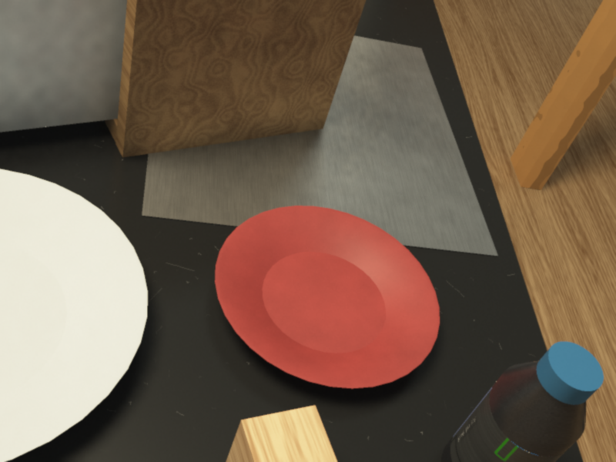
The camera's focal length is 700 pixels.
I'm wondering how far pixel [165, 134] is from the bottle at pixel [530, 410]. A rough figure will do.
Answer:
about 347 millimetres
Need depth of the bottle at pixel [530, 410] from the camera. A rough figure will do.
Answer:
about 366 millimetres
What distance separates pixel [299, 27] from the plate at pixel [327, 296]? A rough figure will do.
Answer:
about 212 millimetres
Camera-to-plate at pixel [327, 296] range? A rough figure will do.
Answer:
about 504 millimetres
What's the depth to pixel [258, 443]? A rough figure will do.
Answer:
about 358 millimetres
